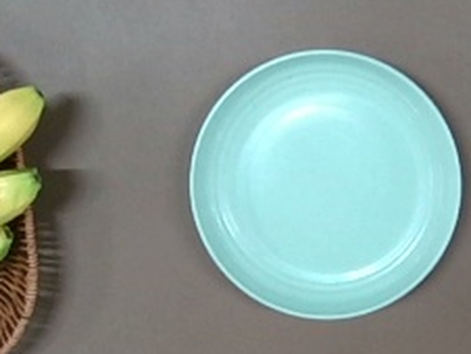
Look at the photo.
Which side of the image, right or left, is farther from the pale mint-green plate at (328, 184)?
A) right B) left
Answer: B)
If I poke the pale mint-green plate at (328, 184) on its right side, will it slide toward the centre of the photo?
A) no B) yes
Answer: B)
